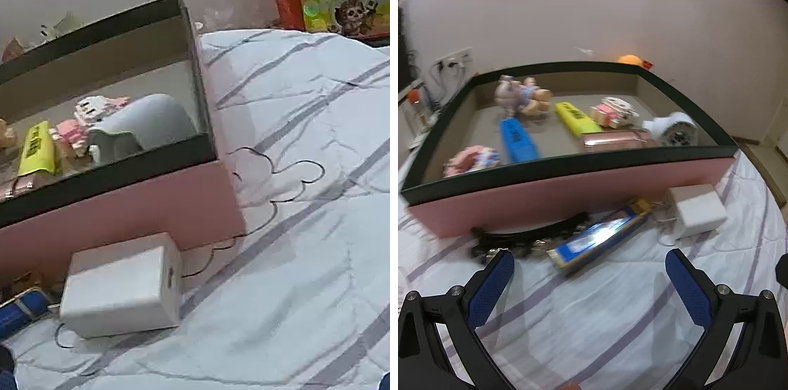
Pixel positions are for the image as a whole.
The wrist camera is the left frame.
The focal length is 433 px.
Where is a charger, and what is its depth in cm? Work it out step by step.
Position in the image: (126, 285)
Endpoints: (113, 244), (127, 334)
Apparent span = √((127 - 113)² + (334 - 244)²) = 91 px
Physical span ≈ 4.2 cm
Depth = focal length × physical span / apparent span = 433 × 4.2 / 91 = 20.0 cm
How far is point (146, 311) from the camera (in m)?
0.177
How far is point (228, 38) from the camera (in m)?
0.361
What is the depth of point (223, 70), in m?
0.320
